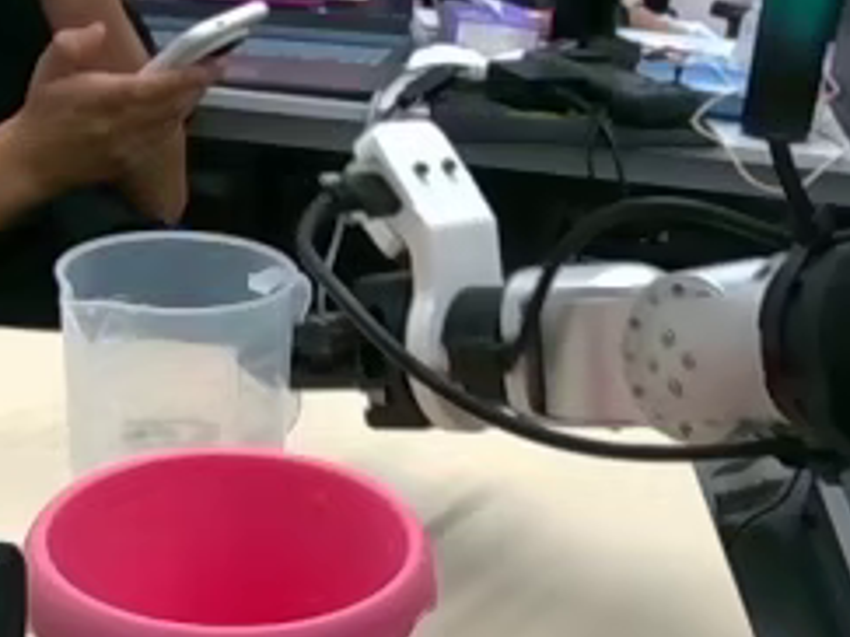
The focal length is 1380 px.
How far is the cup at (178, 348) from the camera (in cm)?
51.7
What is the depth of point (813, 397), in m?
0.447
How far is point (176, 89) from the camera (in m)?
0.916
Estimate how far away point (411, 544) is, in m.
0.390
